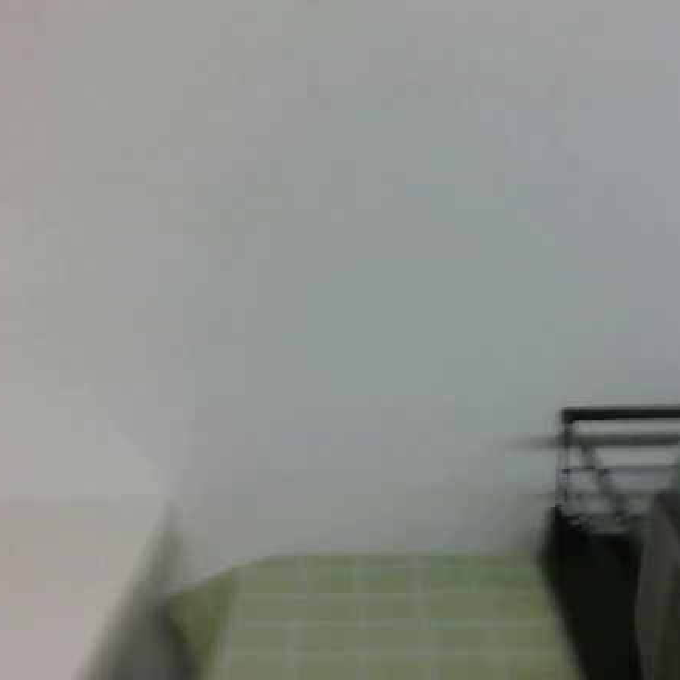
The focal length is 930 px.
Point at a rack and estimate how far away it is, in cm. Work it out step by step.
Position in the image: (615, 451)
Opposite edges: (574, 649), (632, 406)
Apparent size = √((632 - 574)² + (649 - 406)²) = 250 px
True size ≈ 21.4 cm
Depth = focal length × true size / apparent size = 930 × 21.4 / 250 = 79.6 cm
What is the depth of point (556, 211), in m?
0.772
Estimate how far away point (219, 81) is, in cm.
73.8
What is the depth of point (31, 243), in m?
0.778
